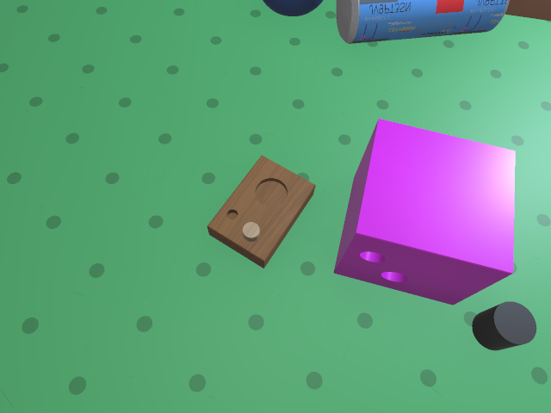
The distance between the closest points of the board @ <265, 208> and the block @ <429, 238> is 26mm.
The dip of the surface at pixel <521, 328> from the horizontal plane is 0°.
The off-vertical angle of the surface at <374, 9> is 37°.
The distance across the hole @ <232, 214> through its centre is 7mm.
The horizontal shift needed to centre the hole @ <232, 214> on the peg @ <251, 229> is 19mm.
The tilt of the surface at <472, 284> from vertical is 0°.
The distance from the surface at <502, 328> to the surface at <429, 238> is 77mm.
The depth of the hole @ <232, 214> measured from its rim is 5mm.
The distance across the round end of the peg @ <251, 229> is 11mm.
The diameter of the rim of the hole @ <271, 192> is 22mm.
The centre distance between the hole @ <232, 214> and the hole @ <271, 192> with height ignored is 31mm.
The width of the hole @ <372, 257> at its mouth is 15mm.
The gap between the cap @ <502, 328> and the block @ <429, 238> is 14mm.
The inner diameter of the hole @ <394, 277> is 16mm.
